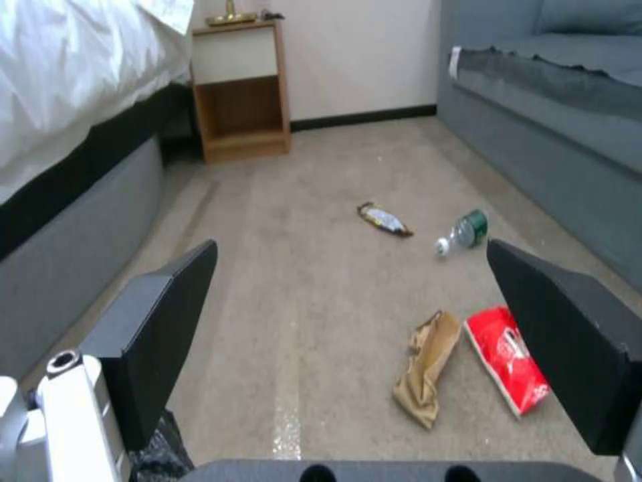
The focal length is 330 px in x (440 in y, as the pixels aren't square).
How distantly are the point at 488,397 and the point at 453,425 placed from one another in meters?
0.080

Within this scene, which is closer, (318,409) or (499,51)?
(318,409)

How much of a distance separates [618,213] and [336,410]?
67.1 centimetres

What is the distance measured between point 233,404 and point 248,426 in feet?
0.159

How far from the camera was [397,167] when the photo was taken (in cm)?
132.2

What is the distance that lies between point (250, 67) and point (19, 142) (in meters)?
0.985

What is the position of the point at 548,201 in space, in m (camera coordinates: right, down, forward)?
(0.638, -0.089, 0.919)

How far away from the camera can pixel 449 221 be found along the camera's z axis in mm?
964

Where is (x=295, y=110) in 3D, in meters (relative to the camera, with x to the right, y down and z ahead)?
(-0.152, -0.557, 1.817)

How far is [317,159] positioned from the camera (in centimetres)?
147.9

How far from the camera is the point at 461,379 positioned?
55.7cm

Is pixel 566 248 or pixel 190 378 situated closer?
pixel 190 378

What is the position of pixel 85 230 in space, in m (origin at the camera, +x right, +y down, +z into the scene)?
(-0.581, -0.024, 0.793)

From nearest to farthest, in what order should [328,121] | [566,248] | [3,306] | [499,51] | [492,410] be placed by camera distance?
1. [492,410]
2. [3,306]
3. [566,248]
4. [499,51]
5. [328,121]

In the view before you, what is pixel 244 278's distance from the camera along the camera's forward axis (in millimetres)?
839

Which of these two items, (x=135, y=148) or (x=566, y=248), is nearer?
(x=566, y=248)

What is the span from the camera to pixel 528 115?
944 millimetres

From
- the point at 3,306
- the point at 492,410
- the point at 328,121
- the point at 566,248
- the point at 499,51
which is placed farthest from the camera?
the point at 328,121

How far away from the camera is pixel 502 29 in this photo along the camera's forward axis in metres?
1.531

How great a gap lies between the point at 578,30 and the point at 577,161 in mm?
774

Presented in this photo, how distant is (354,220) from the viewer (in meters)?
1.017

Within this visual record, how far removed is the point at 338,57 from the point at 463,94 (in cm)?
67.6

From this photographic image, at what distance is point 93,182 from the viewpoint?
33.86 inches
